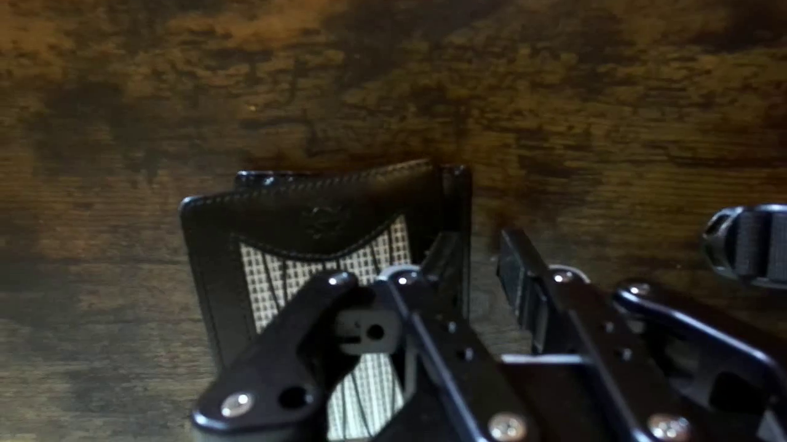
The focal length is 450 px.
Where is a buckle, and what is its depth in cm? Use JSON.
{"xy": [747, 245], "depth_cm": 14.1}
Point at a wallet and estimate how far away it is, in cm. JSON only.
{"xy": [326, 221], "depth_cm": 15.2}
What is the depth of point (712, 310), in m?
0.118
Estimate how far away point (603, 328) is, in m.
0.105
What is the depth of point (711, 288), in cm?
18.5
